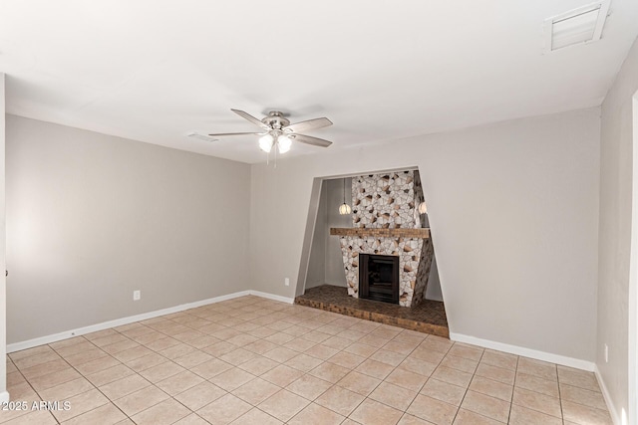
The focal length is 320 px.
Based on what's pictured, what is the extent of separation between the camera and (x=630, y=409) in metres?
1.89

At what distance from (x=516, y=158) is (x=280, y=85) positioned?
2599 mm

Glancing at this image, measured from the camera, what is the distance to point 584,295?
3043mm

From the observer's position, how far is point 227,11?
1.68m

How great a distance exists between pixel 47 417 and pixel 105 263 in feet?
7.19

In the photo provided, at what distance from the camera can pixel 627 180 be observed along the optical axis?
6.70 ft

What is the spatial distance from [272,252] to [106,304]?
2.57 metres

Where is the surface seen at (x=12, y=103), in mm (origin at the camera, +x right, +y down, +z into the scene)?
(-2952, -1056, 3055)

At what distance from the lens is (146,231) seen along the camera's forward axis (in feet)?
15.0

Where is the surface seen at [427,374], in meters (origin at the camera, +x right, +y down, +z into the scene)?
(1.02, 1.53, 2.98)

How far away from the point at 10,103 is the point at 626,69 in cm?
511

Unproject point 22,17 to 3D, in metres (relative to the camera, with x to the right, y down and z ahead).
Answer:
(-1.65, -1.08, 1.76)

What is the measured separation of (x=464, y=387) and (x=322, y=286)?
387cm

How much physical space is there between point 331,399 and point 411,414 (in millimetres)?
620

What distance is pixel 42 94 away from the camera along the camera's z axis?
285 cm

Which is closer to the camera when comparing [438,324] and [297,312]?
[438,324]

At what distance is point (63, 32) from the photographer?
1.89 metres

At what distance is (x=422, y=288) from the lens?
515 centimetres

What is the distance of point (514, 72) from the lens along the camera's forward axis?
7.68 feet

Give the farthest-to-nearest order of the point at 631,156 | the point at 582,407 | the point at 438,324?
the point at 438,324 → the point at 582,407 → the point at 631,156

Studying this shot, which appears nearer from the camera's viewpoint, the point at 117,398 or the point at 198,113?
the point at 117,398

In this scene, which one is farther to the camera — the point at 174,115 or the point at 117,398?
the point at 174,115

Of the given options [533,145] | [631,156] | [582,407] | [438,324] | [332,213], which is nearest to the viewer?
[631,156]
